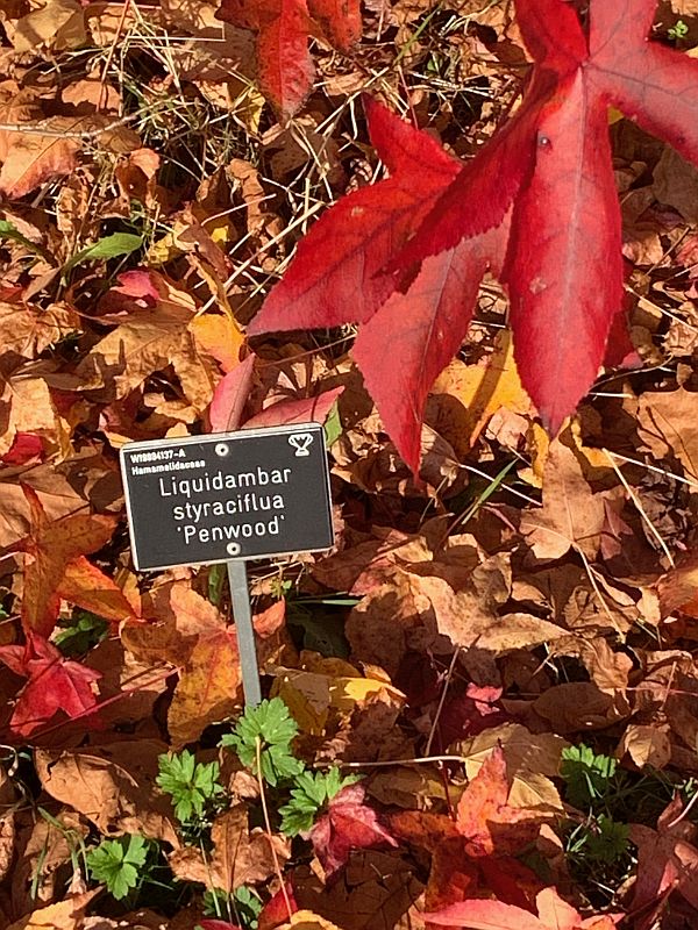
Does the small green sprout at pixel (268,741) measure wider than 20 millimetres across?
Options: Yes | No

Yes

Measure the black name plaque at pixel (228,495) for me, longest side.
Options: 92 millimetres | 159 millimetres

92 millimetres

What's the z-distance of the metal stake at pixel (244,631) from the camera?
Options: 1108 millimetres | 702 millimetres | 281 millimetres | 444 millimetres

702 millimetres

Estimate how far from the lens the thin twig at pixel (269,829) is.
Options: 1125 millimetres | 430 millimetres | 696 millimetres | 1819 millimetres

696 millimetres

